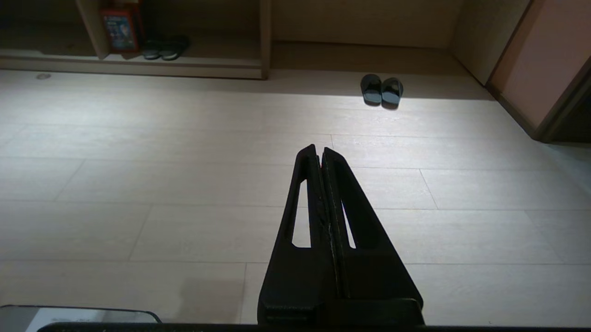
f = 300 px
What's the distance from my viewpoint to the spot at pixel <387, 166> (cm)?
111.5 cm
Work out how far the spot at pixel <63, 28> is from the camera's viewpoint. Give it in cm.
170.6 cm
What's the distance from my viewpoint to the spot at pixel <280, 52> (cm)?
180.4 cm
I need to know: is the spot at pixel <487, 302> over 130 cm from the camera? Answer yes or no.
No
